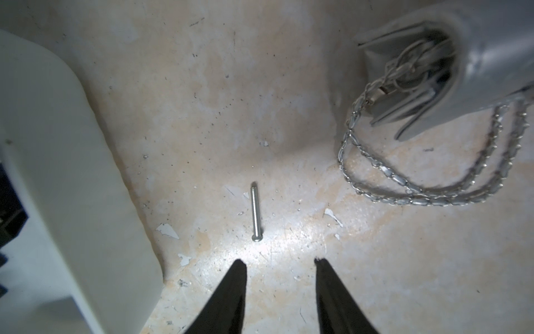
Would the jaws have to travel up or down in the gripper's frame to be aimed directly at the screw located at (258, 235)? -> down
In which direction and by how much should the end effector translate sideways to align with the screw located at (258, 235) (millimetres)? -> 11 mm left
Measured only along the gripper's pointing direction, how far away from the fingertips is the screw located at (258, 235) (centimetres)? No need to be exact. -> 5 cm
